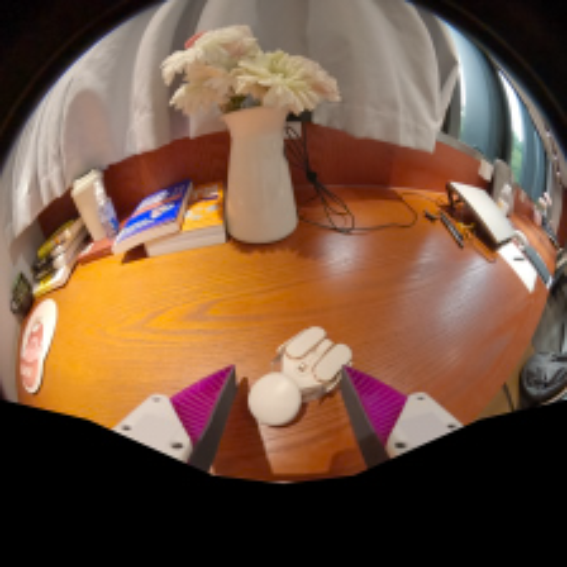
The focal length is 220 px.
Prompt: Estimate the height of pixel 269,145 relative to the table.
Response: Approximately 159 mm.

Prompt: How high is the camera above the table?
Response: Approximately 216 mm.

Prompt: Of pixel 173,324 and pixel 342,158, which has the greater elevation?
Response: Pixel 342,158.

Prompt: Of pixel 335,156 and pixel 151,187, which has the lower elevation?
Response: Pixel 151,187.

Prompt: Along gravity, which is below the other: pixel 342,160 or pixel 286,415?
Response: Pixel 286,415.

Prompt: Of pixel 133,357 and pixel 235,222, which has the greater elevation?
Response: Pixel 235,222.

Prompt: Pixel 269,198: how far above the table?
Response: Approximately 78 mm.

